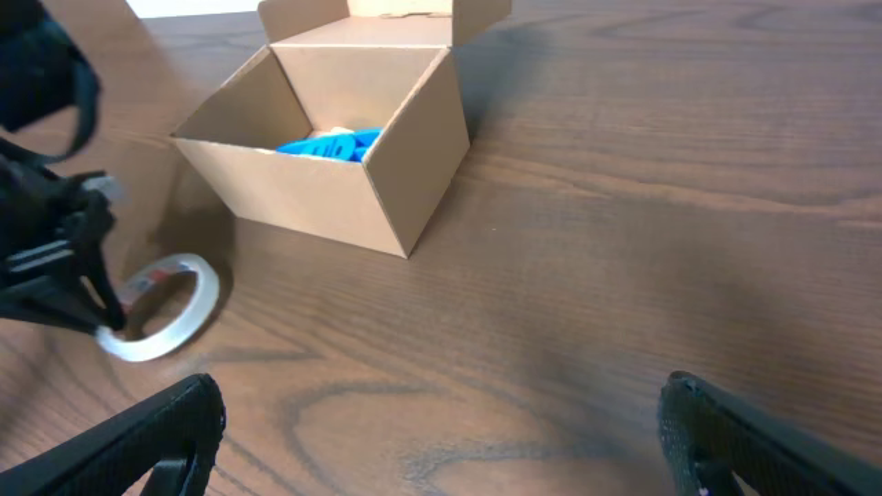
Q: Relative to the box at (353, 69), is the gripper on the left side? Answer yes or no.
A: No.
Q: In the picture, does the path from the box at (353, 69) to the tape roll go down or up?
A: Down.
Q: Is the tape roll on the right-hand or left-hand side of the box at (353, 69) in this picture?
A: Left.
